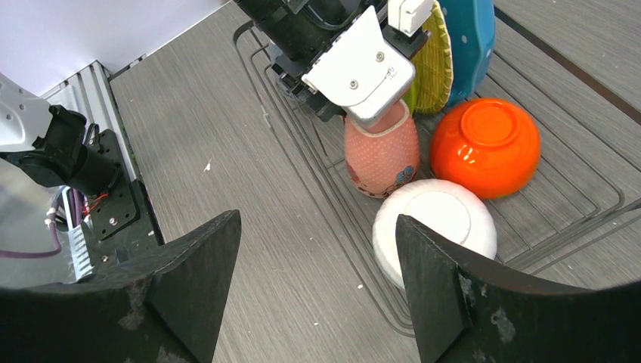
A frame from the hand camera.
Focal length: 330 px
Query: What is the direct line distance between the spot at pixel 405,39 and the spot at pixel 38,255?
A: 1722 millimeters
B: 585 millimeters
C: 1003 millimeters
Result: B
Query: How far away does the spot at pixel 38,255 sit from the point where this was shot?
A: 805 millimeters
B: 479 millimeters
Result: B
Query: What is the direct line distance between the spot at pixel 430,243 and the spot at pixel 425,209?
A: 188 millimeters
B: 327 millimeters
Result: A
Query: Find the distance between the spot at pixel 66,32 and the camera.
A: 612 millimeters
B: 299 millimeters
Result: A
Query: Which is the more distant of the spot at pixel 283,252 and the spot at pixel 430,243?
A: the spot at pixel 283,252
B: the spot at pixel 430,243
Result: A
Query: Looking at this photo, what's the depth of the spot at pixel 576,221?
A: 682 millimeters
B: 329 millimeters
Result: B
